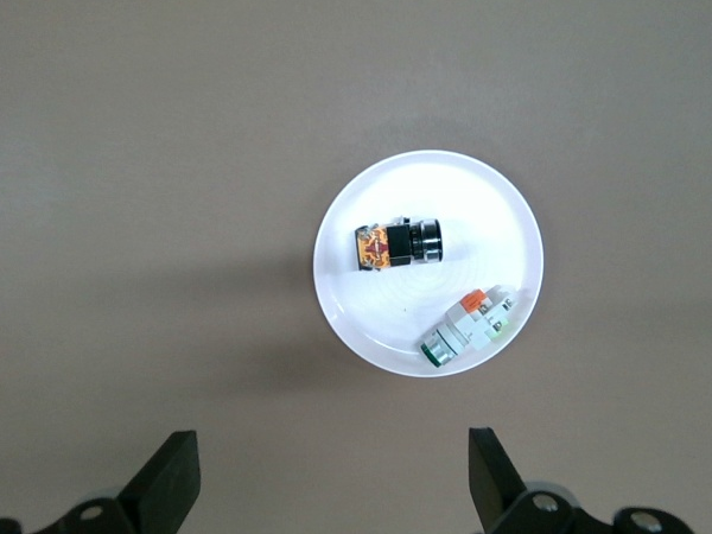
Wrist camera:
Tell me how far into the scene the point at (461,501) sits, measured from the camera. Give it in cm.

42.1 centimetres

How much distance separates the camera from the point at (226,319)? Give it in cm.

39.9 centimetres

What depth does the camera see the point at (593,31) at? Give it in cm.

35.4 centimetres

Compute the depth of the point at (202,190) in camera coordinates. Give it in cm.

38.2 centimetres

